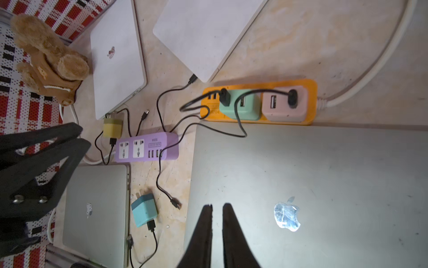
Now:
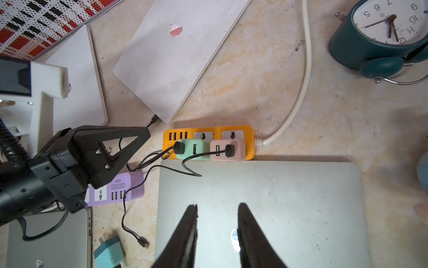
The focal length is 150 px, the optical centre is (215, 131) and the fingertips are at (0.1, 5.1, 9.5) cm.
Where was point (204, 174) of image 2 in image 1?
[248, 135]
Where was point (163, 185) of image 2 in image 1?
[199, 148]
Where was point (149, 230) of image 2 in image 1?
[181, 192]
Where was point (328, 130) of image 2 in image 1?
out of view
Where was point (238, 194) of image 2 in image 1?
[287, 165]
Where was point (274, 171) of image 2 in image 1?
[341, 140]
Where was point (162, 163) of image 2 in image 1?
[200, 122]
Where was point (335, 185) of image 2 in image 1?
out of view
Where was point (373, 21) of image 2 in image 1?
out of view
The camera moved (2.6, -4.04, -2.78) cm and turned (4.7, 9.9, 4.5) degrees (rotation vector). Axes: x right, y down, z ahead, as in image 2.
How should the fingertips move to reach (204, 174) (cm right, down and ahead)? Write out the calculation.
Match in image 1: (248, 135)
Lens distortion: small, but non-square pixels can throw off triangulation
Depth by eye ≈ 25.4 cm
Right of the camera ≈ -1.9 cm
Down from the camera ≈ 6.8 cm
From the fingertips = (right, down, depth) - fingertips = (-1.9, 6.8, 25.4) - (0.1, 5.1, 9.5) = (-2.0, 1.7, 15.9) cm
If I closed now, would that point be between the fingertips? no
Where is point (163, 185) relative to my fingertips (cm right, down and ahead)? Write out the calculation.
Match in image 1: (199, 148)
Lens distortion: small, but non-square pixels can throw off triangulation
Depth by eye ≈ 27.6 cm
Right of the camera ≈ -9.5 cm
Down from the camera ≈ 9.2 cm
From the fingertips = (right, down, depth) - fingertips = (-9.5, 9.2, 27.6) - (0.1, 5.1, 9.5) = (-9.6, 4.1, 18.1) cm
If I closed now, would that point be between the fingertips? no
